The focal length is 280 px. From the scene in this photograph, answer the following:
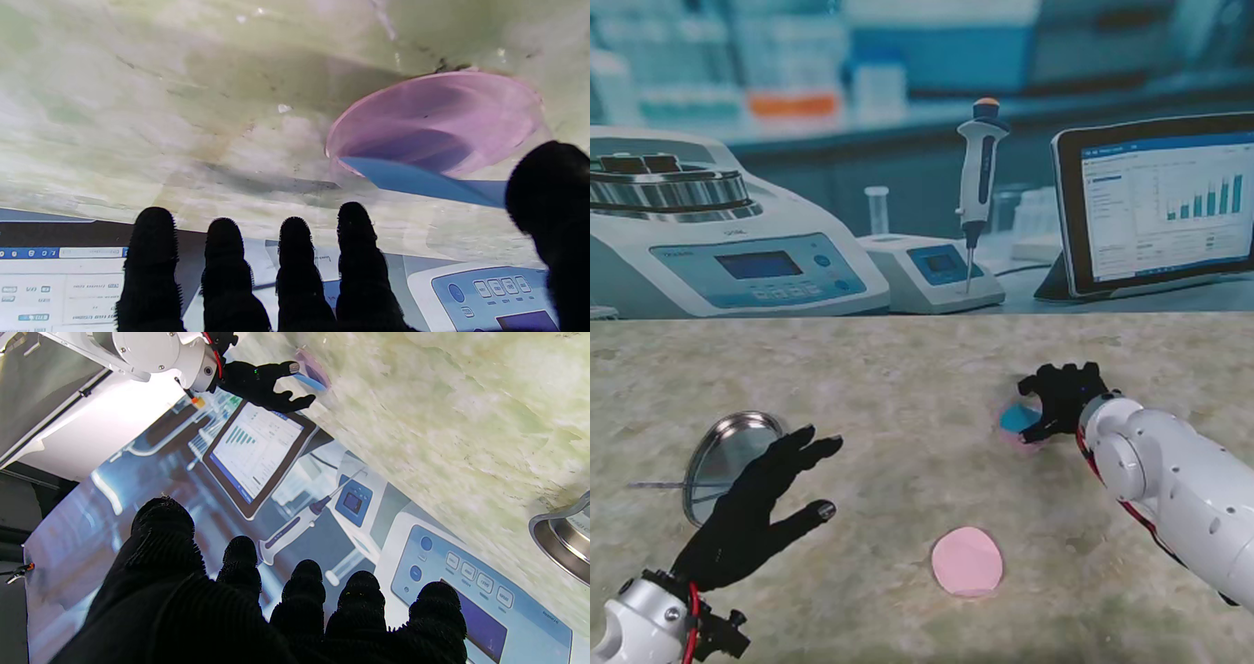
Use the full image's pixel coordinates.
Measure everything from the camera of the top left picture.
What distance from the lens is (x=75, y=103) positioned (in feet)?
0.382

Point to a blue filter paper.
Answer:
(418,182)

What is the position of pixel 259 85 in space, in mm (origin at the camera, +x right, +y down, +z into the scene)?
(-13, -29, 101)

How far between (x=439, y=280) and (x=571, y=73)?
1.487ft

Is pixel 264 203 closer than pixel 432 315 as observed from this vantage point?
Yes

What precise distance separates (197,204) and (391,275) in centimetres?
34.0

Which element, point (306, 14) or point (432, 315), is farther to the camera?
point (432, 315)

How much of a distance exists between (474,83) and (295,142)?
7.6cm

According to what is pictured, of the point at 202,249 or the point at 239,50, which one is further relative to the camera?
the point at 202,249

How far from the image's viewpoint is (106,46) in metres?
0.089

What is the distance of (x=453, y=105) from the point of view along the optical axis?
10.1 centimetres

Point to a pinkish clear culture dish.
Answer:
(434, 115)

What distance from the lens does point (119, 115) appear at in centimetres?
12.3

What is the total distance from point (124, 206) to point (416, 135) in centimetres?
24.9

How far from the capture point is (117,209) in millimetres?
261

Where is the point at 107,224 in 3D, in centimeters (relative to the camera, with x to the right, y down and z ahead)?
(-25.2, 7.9, 37.4)

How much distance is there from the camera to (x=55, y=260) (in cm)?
34.1

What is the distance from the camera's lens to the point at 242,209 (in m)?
0.236

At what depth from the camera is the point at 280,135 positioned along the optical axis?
0.423 feet
